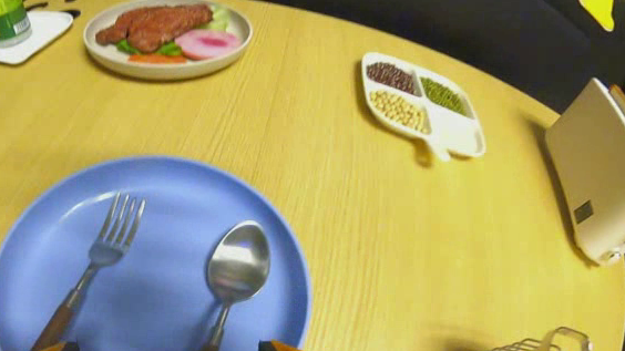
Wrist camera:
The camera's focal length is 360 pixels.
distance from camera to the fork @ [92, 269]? Roughly 18.9cm from the viewpoint.
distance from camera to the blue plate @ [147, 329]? Roughly 18.0cm from the viewpoint.
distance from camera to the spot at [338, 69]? Roughly 44.3cm from the viewpoint.
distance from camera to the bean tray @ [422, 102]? Roughly 41.0cm from the viewpoint.
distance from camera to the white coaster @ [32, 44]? Roughly 33.8cm from the viewpoint.
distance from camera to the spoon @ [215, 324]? Roughly 19.3cm from the viewpoint.
